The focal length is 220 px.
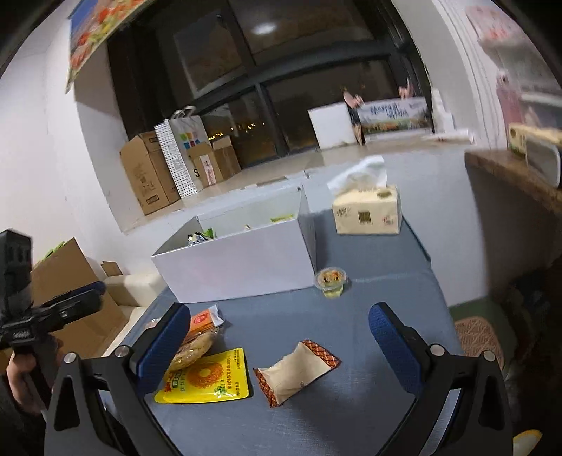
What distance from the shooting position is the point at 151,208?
97.5 cm

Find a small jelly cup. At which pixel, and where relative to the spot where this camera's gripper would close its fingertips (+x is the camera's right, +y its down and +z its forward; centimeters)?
(332,281), offset (7.6, 1.7, 16.1)

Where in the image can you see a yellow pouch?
(207, 379)

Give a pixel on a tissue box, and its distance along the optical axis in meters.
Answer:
(365, 210), 0.385 meters

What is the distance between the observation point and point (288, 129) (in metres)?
1.002

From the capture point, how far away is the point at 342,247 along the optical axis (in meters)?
0.406

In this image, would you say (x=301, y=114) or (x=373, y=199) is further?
(x=301, y=114)

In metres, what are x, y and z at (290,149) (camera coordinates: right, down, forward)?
(0.069, -0.490, 1.058)

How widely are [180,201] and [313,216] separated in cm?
63.2

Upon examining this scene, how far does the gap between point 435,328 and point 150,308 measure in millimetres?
538

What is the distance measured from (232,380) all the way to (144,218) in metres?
0.976

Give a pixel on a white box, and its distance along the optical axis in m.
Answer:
[246,260], 0.328 m

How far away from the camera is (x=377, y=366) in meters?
0.184

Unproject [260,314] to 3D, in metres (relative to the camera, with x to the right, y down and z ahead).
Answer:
(-0.025, 0.111, 0.320)

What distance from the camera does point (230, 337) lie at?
0.293 m

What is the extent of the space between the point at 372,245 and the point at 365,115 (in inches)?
22.59

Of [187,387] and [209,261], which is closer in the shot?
[187,387]

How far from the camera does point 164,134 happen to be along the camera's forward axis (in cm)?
82.3

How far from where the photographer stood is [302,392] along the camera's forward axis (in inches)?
7.41

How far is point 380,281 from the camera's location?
0.964ft
